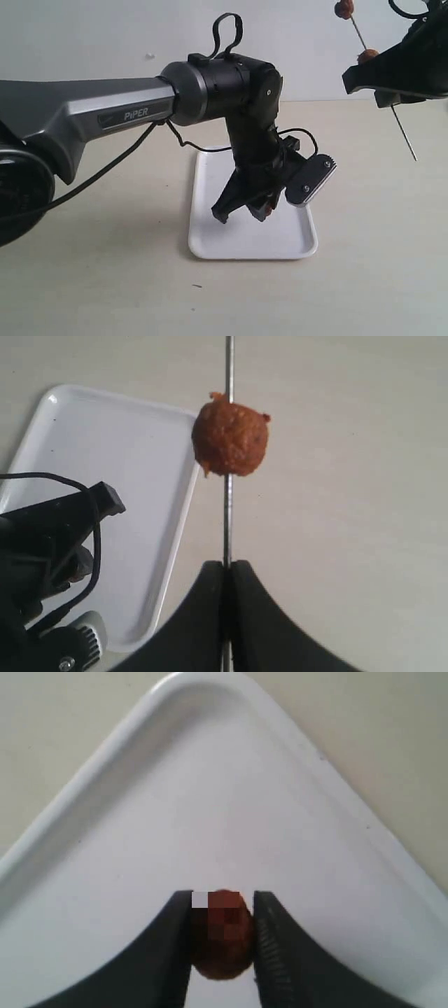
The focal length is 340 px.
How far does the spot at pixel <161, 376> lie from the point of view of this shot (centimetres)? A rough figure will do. 42cm
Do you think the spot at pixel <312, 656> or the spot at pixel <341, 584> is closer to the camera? the spot at pixel <312, 656>
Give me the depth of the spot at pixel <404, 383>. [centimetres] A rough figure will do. 42cm
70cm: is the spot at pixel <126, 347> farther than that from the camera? no
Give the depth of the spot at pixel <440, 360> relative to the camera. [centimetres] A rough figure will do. 44cm
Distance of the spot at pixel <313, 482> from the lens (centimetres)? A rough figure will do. 38cm
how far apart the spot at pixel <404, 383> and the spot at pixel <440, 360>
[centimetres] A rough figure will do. 6cm
